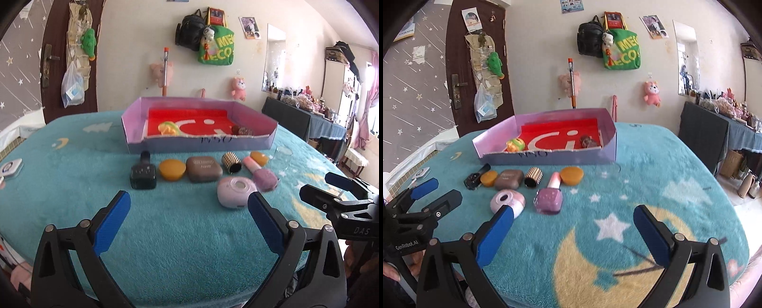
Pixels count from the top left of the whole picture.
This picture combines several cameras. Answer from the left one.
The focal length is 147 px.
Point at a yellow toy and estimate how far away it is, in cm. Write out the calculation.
Position in the image: (169, 128)
Edge pixels: (158, 128), (179, 128)
Apparent size = 179 − 158 = 21 px
Real size ≈ 4.2 cm
Distance from the camera = focal length × real size / apparent size = 147 × 4.2 / 21 = 29.4 cm
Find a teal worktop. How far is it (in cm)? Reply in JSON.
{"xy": [71, 180], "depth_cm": 16.7}
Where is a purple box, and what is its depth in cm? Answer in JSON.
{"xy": [201, 144], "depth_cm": 25.6}
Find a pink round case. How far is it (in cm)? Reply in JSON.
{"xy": [236, 192], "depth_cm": 15.4}
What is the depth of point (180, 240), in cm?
12.1
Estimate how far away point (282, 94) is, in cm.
132.5
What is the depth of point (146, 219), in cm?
13.9
